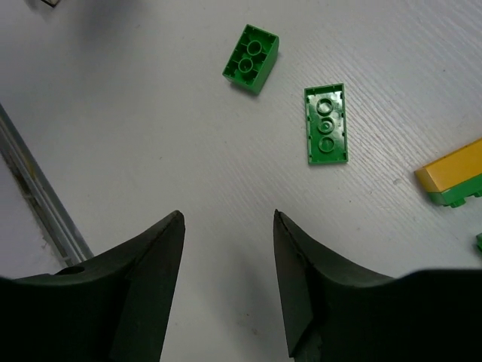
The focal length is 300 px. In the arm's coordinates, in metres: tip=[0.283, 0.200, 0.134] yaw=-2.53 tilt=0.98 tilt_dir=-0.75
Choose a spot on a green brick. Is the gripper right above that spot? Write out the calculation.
Green brick: pixel (453, 197)
Going straight down, the gripper lands at: (274, 211)
Error right in the image: about 0.129 m
Error up in the image: about 0.012 m
Image right, in the arm's axes = (cos(yaw), sin(yaw)) = (cos(-2.53), sin(-2.53)) = (-0.819, -0.574)
Image up, in the arm's axes = (-sin(yaw), cos(yaw)) = (0.574, -0.819)
Move = error right * image right + error up * image up = 0.129 * (-0.819, -0.574) + 0.012 * (0.574, -0.819) = (-0.099, -0.084) m
Target = tip + move = (0.283, 0.200) + (-0.099, -0.084) = (0.184, 0.116) m
Distance to move = sqrt((-0.099)^2 + (-0.084)^2) = 0.130 m
Lined up (within 0.02 m)? 0.130 >= 0.02, so no
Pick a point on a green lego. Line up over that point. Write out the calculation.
Green lego: pixel (248, 68)
Going straight down, the gripper lands at: (274, 211)
Error right in the image: about -0.020 m
Error up in the image: about 0.128 m
Image right, in the arm's axes = (cos(yaw), sin(yaw)) = (cos(-2.53), sin(-2.53)) = (-0.819, -0.574)
Image up, in the arm's axes = (-sin(yaw), cos(yaw)) = (0.574, -0.819)
Move = error right * image right + error up * image up = -0.020 * (-0.819, -0.574) + 0.128 * (0.574, -0.819) = (0.090, -0.093) m
Target = tip + move = (0.283, 0.200) + (0.090, -0.093) = (0.373, 0.107) m
Distance to move = sqrt(0.090^2 + (-0.093)^2) = 0.129 m
Lined up before moving (within 0.02 m)? 0.129 >= 0.02, so no
